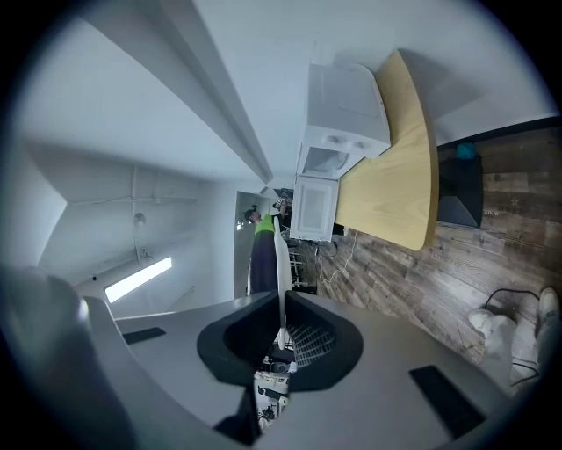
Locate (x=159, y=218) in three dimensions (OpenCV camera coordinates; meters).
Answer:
(-2.301, -0.113, 1.935)

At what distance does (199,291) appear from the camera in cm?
316.3

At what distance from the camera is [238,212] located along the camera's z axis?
306.1 centimetres

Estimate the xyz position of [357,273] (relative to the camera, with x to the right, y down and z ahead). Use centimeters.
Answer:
(95.8, 63.6, 152.6)

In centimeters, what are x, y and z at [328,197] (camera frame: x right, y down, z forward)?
(25.5, -15.3, 71.7)

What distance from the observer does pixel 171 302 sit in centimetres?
217.8

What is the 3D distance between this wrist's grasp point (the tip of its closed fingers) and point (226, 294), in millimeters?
3923

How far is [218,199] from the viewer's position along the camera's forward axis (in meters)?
2.876

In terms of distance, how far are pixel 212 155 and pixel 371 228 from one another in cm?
135.3

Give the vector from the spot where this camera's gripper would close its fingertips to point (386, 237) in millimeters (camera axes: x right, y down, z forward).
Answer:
(293, -16, 206)

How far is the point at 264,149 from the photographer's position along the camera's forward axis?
4.267 ft

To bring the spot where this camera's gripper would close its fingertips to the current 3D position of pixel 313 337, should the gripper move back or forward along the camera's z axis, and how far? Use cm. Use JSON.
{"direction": "back", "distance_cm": 3.7}

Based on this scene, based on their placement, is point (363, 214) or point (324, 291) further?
point (324, 291)

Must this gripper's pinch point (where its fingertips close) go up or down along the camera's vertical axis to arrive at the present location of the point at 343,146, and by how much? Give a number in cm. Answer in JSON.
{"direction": "up", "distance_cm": 28.1}

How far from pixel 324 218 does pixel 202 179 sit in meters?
2.780

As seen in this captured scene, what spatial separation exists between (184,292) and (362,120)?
4130 millimetres

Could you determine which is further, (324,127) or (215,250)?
(215,250)

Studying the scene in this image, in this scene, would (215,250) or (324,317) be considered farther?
(215,250)

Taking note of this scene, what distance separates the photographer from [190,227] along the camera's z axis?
2.888 metres

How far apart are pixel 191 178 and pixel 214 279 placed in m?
2.536

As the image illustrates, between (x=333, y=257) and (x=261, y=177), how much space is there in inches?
77.68

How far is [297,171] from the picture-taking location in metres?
0.662

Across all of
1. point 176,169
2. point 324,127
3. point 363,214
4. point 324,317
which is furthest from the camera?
point 176,169

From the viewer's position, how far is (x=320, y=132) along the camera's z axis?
29.4 centimetres

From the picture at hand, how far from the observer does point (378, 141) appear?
27.4 centimetres

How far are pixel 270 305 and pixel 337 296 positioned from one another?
93.14 inches

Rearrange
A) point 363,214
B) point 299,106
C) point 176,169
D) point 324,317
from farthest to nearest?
point 176,169, point 299,106, point 363,214, point 324,317
